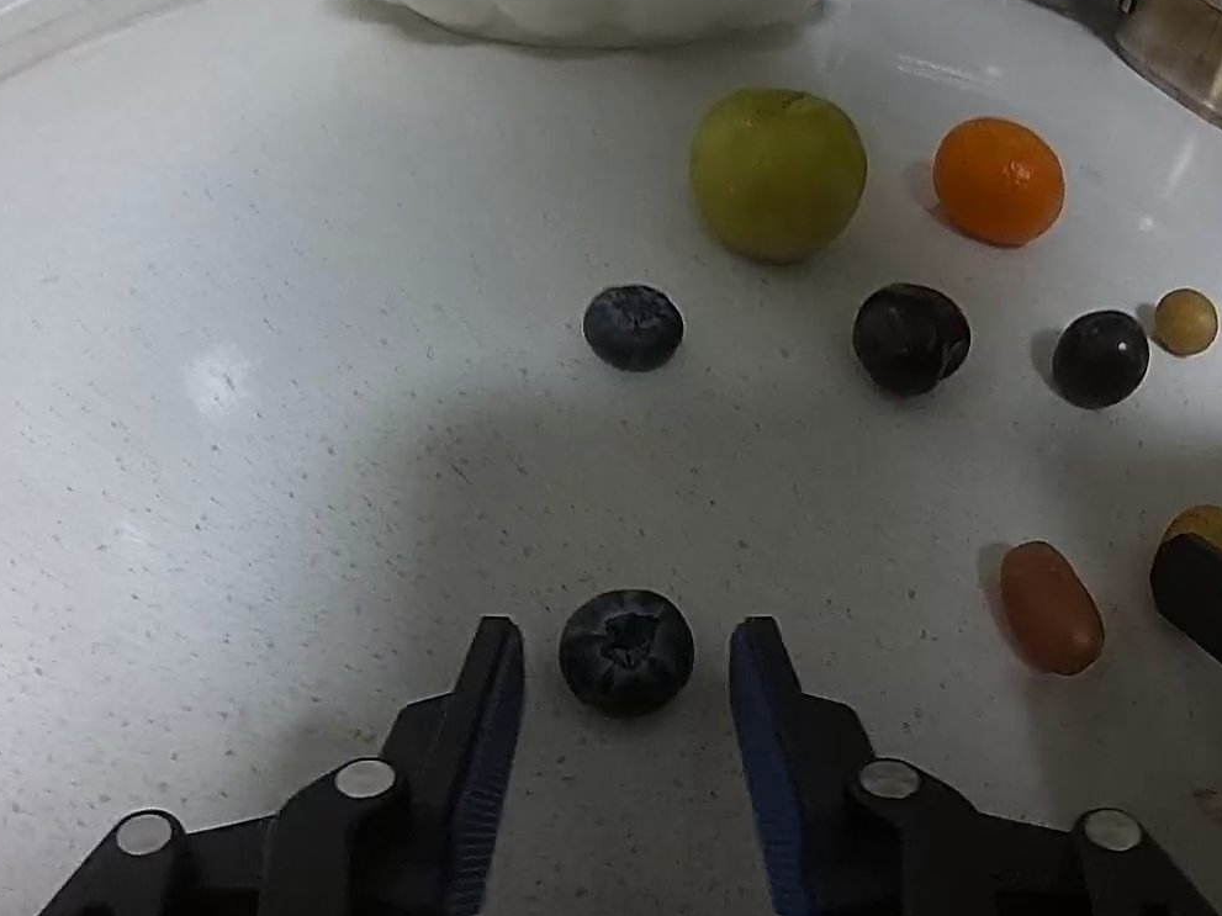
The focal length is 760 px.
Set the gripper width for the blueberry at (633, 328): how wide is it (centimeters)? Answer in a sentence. Side to side, the width of the blueberry at (633, 328) is about 2.3 cm.
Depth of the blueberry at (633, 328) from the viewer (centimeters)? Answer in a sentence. From where the picture was taken, the blueberry at (633, 328) is about 16.8 cm away.
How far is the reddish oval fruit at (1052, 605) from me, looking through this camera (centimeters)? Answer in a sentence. Measured from the camera, the reddish oval fruit at (1052, 605) is 13.0 cm away.
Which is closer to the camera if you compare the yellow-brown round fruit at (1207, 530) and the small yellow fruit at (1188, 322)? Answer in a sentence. Between the yellow-brown round fruit at (1207, 530) and the small yellow fruit at (1188, 322), the one that comes first in depth is the yellow-brown round fruit.
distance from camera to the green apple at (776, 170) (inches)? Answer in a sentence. The camera sees the green apple at (776, 170) at a depth of 6.9 in.
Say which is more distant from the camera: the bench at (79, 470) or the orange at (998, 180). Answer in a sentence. As for the bench at (79, 470) and the orange at (998, 180), the farther away is the orange.
